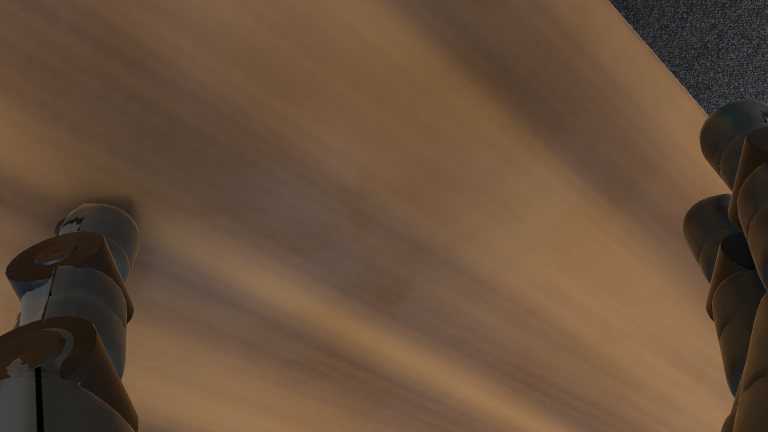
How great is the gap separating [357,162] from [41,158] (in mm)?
77

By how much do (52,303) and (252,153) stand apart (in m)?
0.061

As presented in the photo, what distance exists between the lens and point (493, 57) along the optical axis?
14.3cm

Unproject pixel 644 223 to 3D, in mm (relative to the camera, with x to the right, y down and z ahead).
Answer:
(89, 3, 183)

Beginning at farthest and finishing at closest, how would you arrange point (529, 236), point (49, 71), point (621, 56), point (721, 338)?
point (529, 236)
point (621, 56)
point (49, 71)
point (721, 338)

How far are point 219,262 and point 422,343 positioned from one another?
7.5cm

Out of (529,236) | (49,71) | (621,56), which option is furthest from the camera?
(529,236)

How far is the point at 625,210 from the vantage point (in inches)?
7.02

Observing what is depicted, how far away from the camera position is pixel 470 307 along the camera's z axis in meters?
0.181

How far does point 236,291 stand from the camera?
0.156 m

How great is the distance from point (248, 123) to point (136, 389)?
91mm

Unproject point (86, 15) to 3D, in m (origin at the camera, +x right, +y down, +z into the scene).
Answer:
(-0.064, -0.043, 0.116)

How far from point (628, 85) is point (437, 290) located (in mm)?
85

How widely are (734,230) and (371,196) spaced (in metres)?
0.088

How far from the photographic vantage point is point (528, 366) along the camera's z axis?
0.202m

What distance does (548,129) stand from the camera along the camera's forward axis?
0.514ft

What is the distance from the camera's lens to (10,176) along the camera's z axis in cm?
12.7

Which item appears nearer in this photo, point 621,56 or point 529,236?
point 621,56

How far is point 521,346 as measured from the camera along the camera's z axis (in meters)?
0.196

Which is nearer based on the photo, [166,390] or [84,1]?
[84,1]

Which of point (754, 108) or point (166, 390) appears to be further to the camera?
point (166, 390)

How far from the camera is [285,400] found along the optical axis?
180mm

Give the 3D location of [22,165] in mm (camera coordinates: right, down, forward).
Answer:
(-85, -12, 126)
